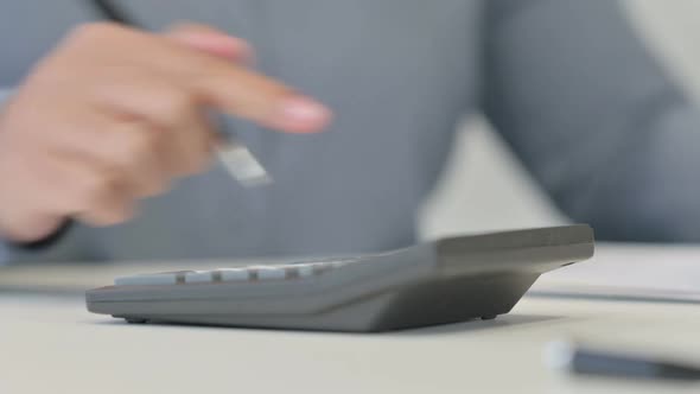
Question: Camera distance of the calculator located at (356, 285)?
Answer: 18.3 inches.

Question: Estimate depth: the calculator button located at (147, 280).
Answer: 20.4 inches.

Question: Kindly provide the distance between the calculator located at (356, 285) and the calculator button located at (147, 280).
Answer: 3.7 inches.

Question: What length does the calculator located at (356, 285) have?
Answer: 6.8 inches.

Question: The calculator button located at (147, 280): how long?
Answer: 0.9 inches.

